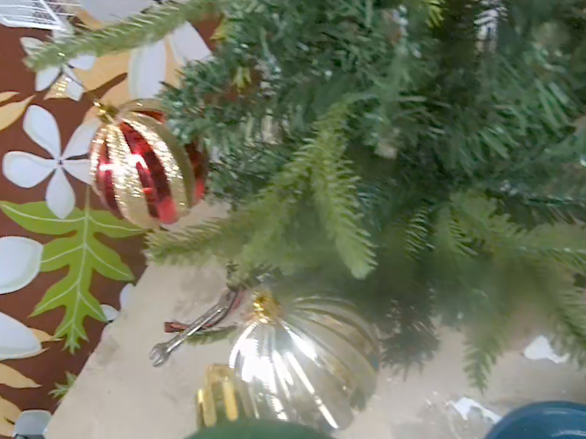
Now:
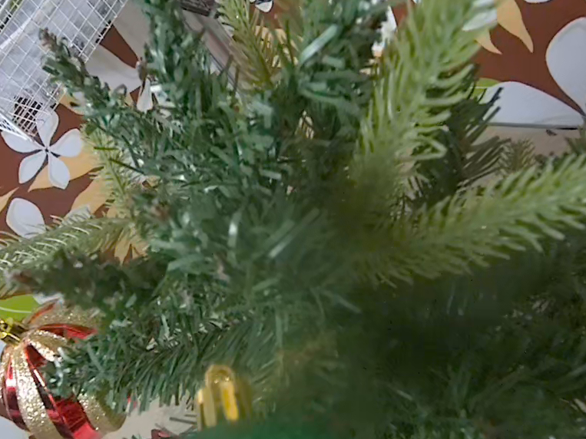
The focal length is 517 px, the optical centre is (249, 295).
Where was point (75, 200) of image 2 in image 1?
[89, 110]
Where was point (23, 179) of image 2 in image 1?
[40, 88]
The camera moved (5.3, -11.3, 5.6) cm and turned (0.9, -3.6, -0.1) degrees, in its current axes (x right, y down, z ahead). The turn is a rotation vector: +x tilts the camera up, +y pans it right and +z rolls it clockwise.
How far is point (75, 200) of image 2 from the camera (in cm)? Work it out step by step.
In image 1: (89, 110)
Lens distortion: small, but non-square pixels can throw off triangulation
Estimated depth ≈ 71.2 cm
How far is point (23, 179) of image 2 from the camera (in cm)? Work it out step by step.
In image 1: (40, 88)
Lens distortion: small, but non-square pixels can throw off triangulation
Estimated depth ≈ 66.5 cm
